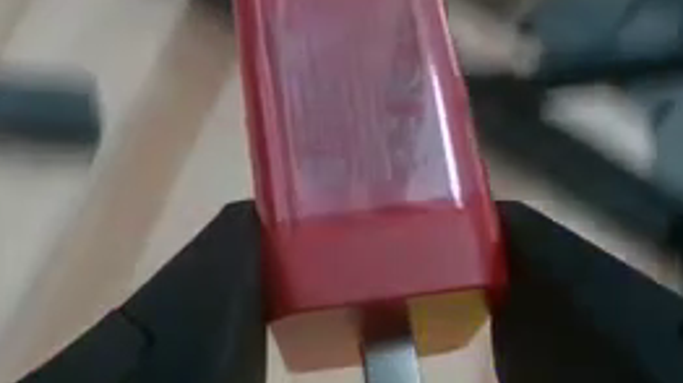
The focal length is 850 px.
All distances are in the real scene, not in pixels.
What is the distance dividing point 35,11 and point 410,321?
413 mm

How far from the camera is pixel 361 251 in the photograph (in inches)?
3.70

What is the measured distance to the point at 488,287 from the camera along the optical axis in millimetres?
94

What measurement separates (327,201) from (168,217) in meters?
0.33

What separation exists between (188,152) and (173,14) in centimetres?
11.9

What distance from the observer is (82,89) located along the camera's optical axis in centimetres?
41.0

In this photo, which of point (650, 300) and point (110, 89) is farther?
point (110, 89)

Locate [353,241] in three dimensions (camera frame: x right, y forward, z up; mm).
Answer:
(1, 94, -5)

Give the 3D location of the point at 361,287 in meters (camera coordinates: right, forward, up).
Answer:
(0.002, 0.093, -0.010)

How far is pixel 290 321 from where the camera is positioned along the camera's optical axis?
0.10 metres

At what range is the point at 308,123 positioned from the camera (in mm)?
100

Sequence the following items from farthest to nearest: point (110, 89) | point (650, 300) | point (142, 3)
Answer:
1. point (142, 3)
2. point (110, 89)
3. point (650, 300)

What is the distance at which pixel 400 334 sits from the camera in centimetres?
10.3

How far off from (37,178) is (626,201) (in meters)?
0.44

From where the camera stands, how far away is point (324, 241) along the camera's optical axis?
0.09 metres

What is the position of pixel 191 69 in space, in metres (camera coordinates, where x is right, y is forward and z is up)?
(-0.090, 0.496, 0.073)

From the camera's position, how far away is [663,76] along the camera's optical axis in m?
0.56

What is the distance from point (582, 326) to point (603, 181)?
591 mm

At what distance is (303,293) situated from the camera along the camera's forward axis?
93 millimetres

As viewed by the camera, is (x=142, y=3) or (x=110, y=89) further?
(x=142, y=3)

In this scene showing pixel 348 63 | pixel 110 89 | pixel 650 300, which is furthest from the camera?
pixel 110 89

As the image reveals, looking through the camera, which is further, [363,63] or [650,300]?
[363,63]
